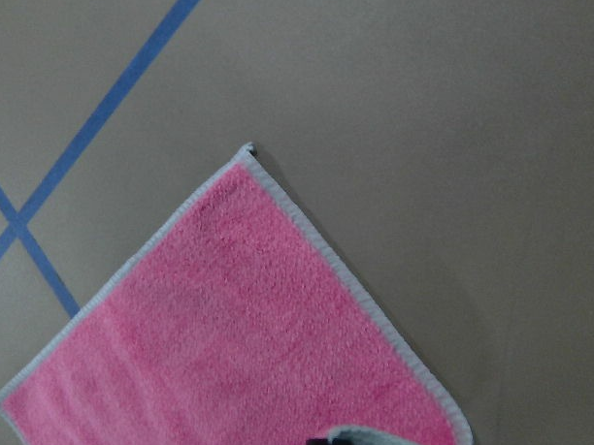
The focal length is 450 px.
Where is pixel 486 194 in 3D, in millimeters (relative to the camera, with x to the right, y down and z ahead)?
(76, -11, 181)

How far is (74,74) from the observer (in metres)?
0.25

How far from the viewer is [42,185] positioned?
0.27 metres

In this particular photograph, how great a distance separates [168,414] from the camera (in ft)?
0.78

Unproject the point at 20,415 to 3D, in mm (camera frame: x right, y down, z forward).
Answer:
(-176, 124, 283)

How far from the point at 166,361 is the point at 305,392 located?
78 mm

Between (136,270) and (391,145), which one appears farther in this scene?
(136,270)

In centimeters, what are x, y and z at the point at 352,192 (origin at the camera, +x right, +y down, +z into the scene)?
(2.5, -1.3, 20.1)

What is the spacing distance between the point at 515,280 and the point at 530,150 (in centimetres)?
5.2

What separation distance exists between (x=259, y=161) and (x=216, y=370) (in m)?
0.11

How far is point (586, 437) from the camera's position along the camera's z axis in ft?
0.57

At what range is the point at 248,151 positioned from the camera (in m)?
0.22

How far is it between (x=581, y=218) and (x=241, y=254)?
14.6cm

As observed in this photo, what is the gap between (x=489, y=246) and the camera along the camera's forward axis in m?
0.18

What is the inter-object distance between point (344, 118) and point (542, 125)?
79 mm

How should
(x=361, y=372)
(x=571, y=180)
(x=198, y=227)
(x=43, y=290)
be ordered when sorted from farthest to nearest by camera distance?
1. (x=43, y=290)
2. (x=198, y=227)
3. (x=361, y=372)
4. (x=571, y=180)

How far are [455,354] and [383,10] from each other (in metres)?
0.15

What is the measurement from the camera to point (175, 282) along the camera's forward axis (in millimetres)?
233

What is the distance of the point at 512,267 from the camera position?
0.18 meters

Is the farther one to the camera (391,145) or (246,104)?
(246,104)

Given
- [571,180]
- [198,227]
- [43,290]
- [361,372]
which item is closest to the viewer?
[571,180]

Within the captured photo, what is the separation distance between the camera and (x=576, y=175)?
0.558 ft
